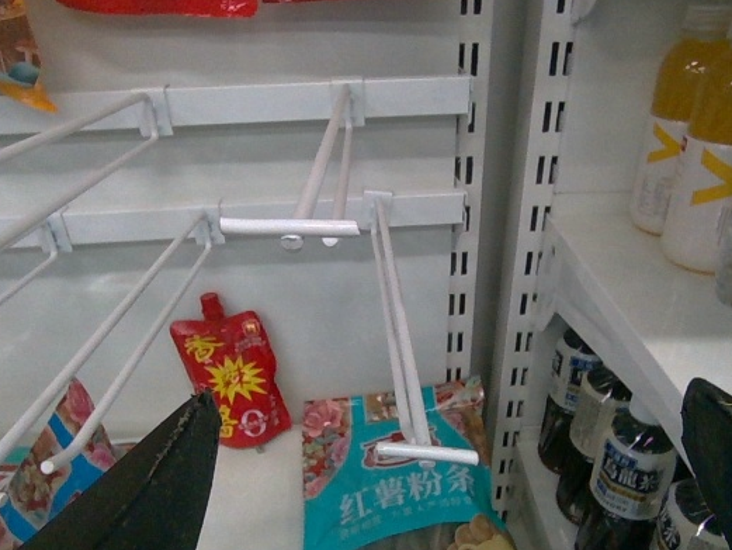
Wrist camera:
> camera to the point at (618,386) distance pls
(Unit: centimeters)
approximately 48.7 cm
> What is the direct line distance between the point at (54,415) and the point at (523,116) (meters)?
approximately 0.440 m
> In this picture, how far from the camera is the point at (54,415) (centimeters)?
approximately 35.3 cm
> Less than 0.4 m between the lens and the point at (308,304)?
no
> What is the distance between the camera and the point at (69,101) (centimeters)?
approximately 44.2 cm
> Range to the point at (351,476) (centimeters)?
approximately 54.1 cm
